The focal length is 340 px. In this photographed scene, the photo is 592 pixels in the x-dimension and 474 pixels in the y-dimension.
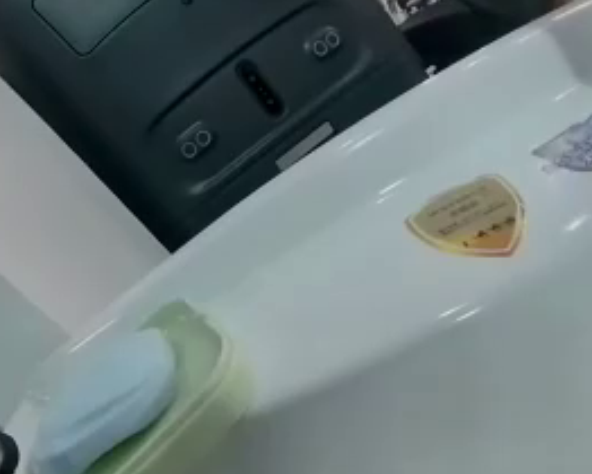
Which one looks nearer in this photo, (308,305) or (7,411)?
(308,305)

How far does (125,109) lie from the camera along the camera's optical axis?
44.0 cm

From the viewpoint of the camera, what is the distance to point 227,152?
489 mm

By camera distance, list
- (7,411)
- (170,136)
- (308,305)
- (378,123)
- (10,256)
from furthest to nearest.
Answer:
1. (170,136)
2. (7,411)
3. (10,256)
4. (378,123)
5. (308,305)

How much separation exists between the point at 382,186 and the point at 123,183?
425 millimetres

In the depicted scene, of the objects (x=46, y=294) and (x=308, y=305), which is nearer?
(x=308, y=305)

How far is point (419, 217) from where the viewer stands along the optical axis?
0.135 m

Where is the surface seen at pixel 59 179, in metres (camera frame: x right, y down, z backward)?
(-0.256, -0.077, -0.333)

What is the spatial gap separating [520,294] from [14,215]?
339 mm

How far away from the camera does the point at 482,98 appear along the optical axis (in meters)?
0.152

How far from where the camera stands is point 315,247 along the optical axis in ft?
0.513

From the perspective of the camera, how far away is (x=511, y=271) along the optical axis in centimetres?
9.5

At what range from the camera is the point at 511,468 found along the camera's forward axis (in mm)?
96

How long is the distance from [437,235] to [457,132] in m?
0.061

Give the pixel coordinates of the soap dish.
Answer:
(195, 387)

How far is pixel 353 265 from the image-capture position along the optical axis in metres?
0.133

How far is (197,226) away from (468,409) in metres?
0.462

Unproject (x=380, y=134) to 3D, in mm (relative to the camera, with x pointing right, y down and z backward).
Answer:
(38, -47, -160)
